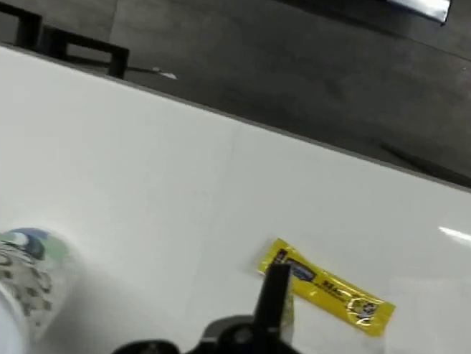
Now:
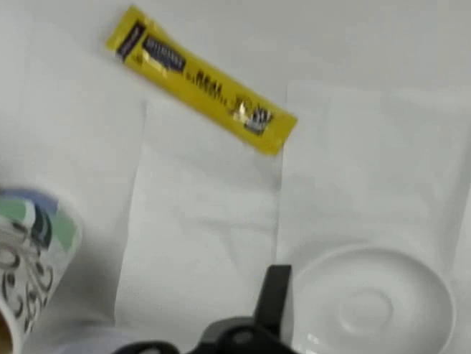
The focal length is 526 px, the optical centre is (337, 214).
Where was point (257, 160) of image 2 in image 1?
[365, 341]
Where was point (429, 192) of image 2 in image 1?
out of view
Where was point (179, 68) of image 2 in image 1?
[310, 279]
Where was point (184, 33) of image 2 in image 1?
[313, 254]
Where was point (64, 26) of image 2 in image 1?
[225, 257]
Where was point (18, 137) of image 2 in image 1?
[182, 339]
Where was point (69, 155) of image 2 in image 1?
hidden
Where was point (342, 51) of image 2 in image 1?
[428, 256]
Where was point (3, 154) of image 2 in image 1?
out of view
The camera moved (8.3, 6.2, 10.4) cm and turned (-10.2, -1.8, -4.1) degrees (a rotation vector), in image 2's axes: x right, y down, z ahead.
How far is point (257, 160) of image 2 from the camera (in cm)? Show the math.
Same point in image 1: (365, 341)
Lens distortion: small
Corrected for the turn = (365, 341) rotated by (10.2, 1.8, 4.1) degrees = (375, 247)
Disparity in x = 375 - 257 = 118 px
Pixels from centre = 375 - 337 = 38 px
Depth = (focal length * move right - pixels from centre * move ahead) / disparity = (526 * 8.3 - 38 * 10.4) / 118 = (4365.8 - 395.2) / 118 = 3970.6 / 118 = 33.6 cm
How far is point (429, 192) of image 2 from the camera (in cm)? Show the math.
Same point in image 1: out of view, so can't triangulate
Depth by eye ≈ 35.0 cm
